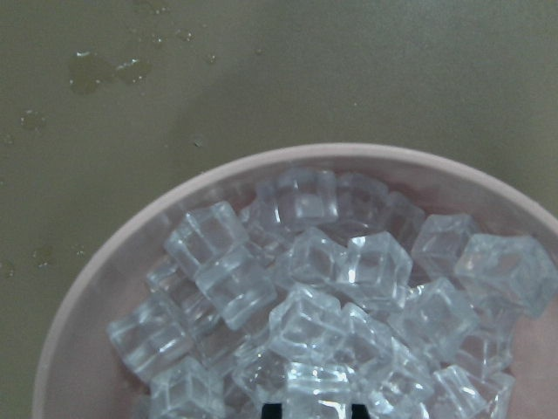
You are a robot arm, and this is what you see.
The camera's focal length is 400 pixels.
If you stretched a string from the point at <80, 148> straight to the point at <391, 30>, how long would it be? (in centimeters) Around 17.1 cm.
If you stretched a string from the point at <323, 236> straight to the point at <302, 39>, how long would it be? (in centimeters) Around 10.5 cm.
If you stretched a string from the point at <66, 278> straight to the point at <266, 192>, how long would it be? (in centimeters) Around 14.1 cm.
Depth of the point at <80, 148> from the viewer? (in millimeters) The camera is 213 mm from the point at <80, 148>.
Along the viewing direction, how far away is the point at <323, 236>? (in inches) Approximately 6.3 in.
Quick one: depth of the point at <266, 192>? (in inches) Close to 6.1 in.
